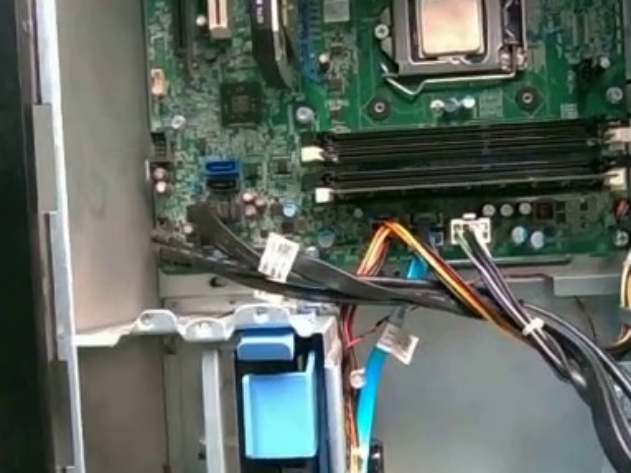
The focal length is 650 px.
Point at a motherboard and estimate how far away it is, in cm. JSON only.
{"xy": [374, 55], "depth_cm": 33.2}
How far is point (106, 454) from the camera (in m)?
0.266
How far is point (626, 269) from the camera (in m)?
0.315
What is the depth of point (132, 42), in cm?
32.5
